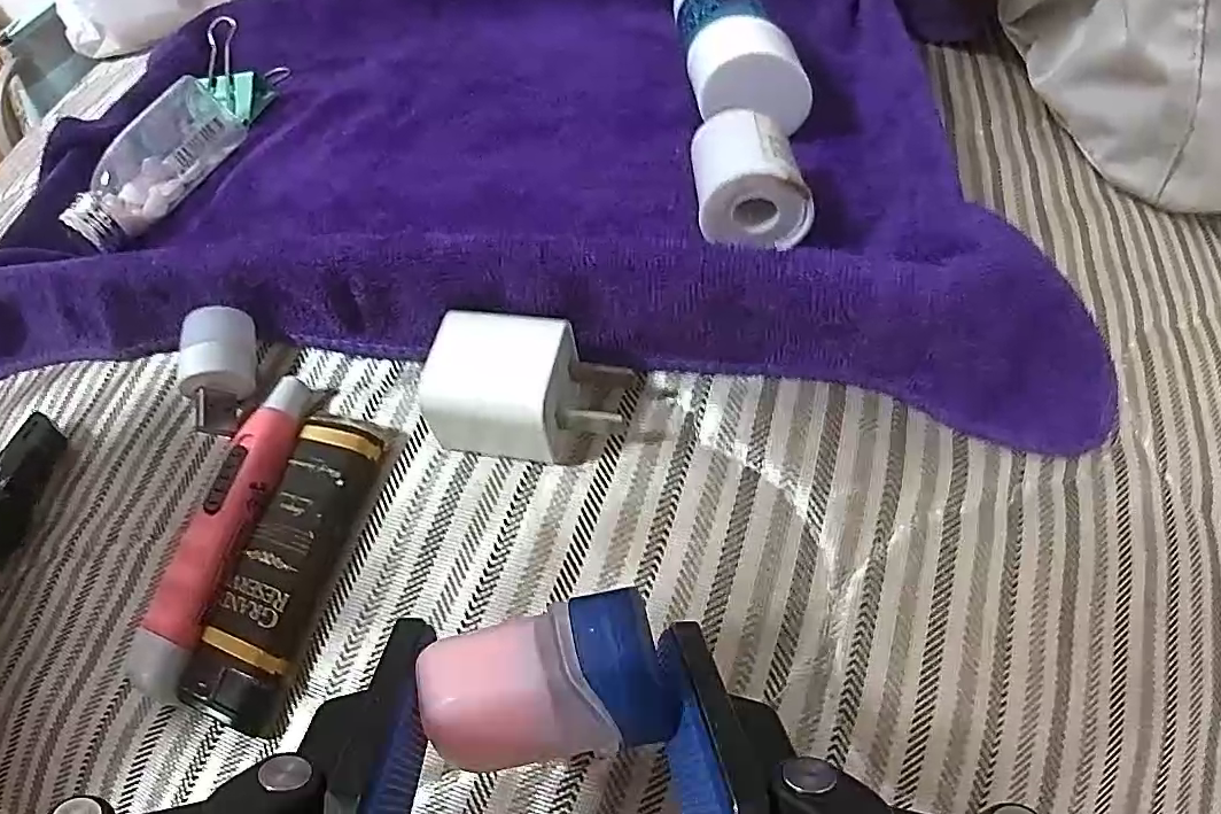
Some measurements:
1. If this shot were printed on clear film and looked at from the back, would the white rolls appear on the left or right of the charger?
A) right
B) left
B
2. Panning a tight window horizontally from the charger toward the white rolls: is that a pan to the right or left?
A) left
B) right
B
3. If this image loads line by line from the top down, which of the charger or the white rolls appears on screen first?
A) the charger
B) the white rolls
B
